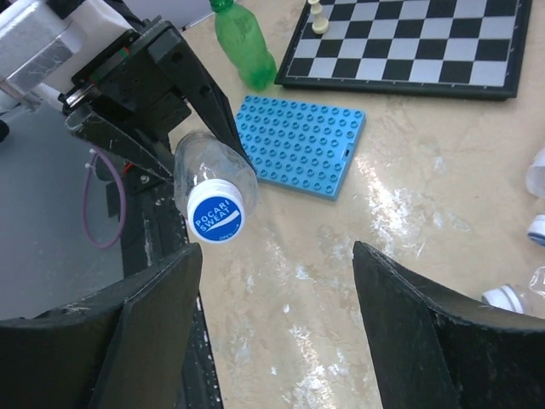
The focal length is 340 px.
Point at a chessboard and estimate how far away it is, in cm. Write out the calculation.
Pixel: (458, 48)
Opposite edges: (288, 49), (523, 49)
Apparent size = 523 − 288 = 235 px
Actual size ≈ 30.9 cm
Depth = focal length × actual size / apparent size = 340 × 30.9 / 235 = 44.7 cm
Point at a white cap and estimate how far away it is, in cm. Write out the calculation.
Pixel: (216, 216)
Opposite edges: (216, 179), (216, 243)
Apparent size = 243 − 179 = 64 px
Actual size ≈ 3.4 cm
Depth = focal length × actual size / apparent size = 340 × 3.4 / 64 = 18.1 cm
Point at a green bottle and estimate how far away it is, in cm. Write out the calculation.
Pixel: (241, 40)
Opposite edges: (224, 50), (261, 33)
Apparent size = √((261 − 224)² + (50 − 33)²) = 41 px
Actual size ≈ 5.7 cm
Depth = focal length × actual size / apparent size = 340 × 5.7 / 41 = 47.3 cm
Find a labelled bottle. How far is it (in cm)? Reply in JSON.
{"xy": [216, 193], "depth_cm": 16.6}
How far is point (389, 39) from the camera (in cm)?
46.3
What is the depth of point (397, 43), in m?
0.458
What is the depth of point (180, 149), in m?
0.244
